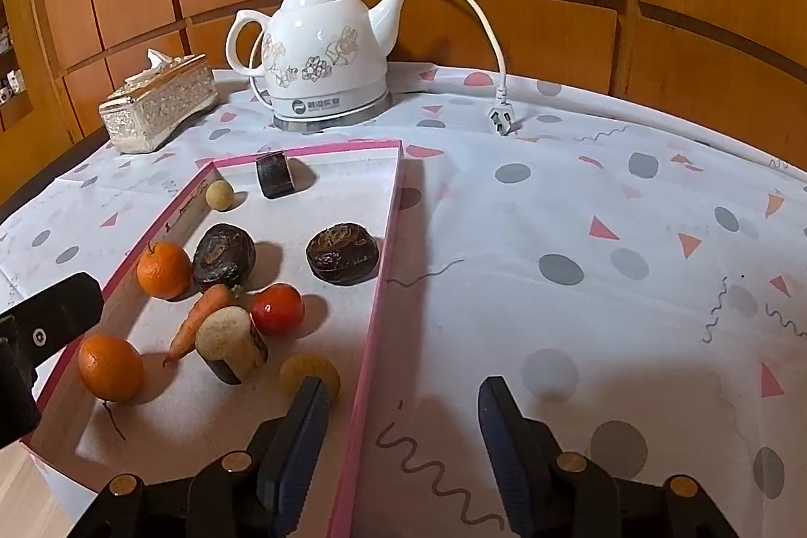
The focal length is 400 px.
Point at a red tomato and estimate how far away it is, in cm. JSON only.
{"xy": [277, 308], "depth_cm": 19.6}
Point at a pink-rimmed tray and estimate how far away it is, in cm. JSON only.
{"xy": [381, 274], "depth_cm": 20.1}
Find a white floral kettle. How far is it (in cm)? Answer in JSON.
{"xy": [325, 48], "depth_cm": 36.0}
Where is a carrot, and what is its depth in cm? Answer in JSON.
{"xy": [199, 321], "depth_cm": 20.2}
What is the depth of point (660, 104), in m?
0.384
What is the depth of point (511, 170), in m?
0.316
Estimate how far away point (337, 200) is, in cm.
30.3
